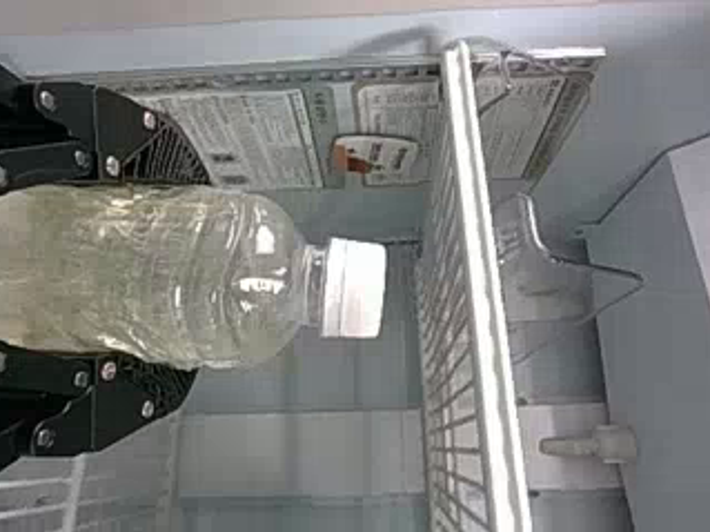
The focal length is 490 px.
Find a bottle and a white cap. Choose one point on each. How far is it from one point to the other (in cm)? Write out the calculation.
Bottle: pixel (174, 274), depth ≈ 13.1 cm
White cap: pixel (355, 286), depth ≈ 14.8 cm
Difference in the image plane ≈ 4.9 cm
Depth difference = 14.8 - 13.1 = 1.7 cm
Total distance = √(difference in the image plane² + depth difference²) = √(4.9² + 1.7²) = 5.2 cm
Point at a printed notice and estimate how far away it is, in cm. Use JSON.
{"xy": [250, 132], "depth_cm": 37.4}
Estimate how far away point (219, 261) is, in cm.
13.3
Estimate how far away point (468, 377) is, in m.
0.286
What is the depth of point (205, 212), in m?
0.137
